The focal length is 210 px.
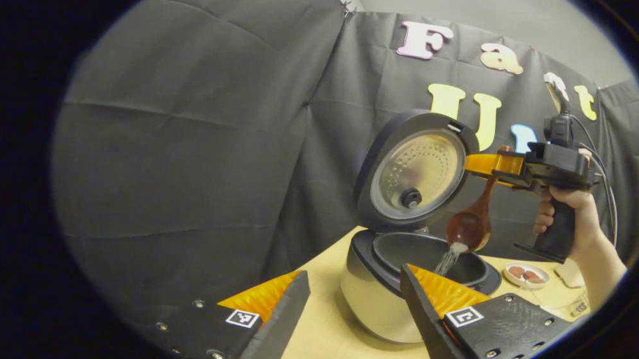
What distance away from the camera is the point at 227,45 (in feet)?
1.668

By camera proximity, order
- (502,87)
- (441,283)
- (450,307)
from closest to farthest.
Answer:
(450,307) < (441,283) < (502,87)

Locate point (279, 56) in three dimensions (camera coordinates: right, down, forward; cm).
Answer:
(-19.2, -56.8, 69.3)

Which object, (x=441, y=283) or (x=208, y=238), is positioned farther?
(x=208, y=238)

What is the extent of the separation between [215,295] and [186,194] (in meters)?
0.452

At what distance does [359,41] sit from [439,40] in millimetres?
463

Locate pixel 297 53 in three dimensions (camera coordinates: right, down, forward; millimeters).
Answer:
(-128, -639, 757)

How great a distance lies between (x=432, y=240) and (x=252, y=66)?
83.8cm

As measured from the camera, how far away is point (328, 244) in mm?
912

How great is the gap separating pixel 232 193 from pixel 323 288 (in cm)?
46.3

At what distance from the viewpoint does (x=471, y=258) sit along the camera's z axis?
27.8 centimetres

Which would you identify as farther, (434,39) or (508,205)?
(434,39)

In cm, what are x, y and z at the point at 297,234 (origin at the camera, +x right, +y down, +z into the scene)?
(-11.3, 29.9, 94.5)

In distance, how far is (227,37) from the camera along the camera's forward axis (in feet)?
1.612

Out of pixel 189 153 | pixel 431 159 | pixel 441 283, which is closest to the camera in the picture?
pixel 441 283

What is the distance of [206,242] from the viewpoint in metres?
0.587

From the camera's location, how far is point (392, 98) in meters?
0.818

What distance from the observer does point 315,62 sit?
853 mm

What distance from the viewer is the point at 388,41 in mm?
832

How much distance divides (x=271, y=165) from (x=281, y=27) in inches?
27.41

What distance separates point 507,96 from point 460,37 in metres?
0.497

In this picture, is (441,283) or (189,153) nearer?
(441,283)

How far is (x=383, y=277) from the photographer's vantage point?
0.220 meters
